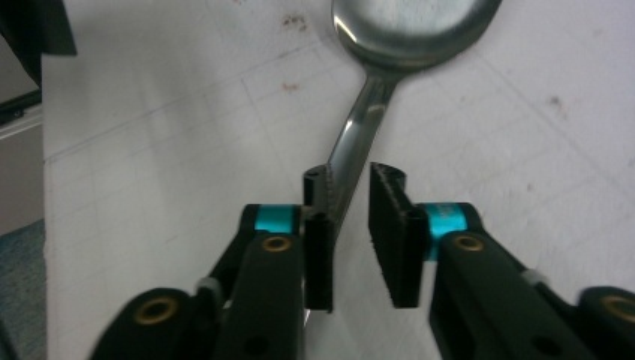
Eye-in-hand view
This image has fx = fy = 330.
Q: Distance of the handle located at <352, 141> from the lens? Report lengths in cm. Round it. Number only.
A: 16
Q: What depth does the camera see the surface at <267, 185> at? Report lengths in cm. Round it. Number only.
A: 16
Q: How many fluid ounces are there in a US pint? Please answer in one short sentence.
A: There are 16 US fluid ounces in a US pint.
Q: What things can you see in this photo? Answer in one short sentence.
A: I can see a metal spoon, a black gripper with teal bands, and a white surface with faint lines and small brown marks.
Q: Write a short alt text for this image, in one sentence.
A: A black robotic gripper reaches over the handle of a shiny metal spoon on a marked white surface.
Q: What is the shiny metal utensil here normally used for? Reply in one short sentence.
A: It is normally used for eating, stirring or serving food.
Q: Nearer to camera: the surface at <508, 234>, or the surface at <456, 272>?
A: surface at <456, 272>
